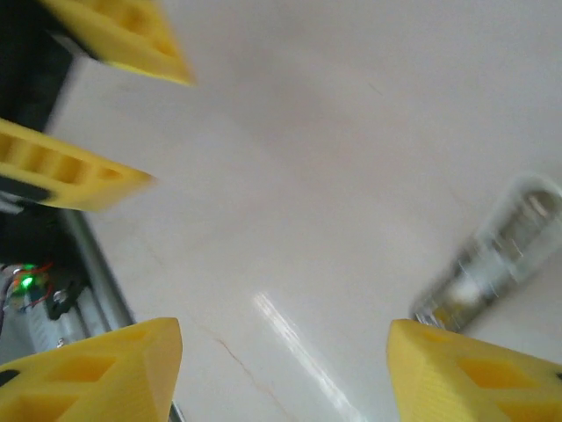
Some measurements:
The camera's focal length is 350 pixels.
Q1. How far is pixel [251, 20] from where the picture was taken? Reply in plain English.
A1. The distance between the lens and pixel [251, 20] is 33.1 centimeters.

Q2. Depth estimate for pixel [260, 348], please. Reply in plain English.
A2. Pixel [260, 348] has a depth from the camera of 24.5 centimeters.

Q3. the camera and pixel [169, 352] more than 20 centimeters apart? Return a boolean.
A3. false

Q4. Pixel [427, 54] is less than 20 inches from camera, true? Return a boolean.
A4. true

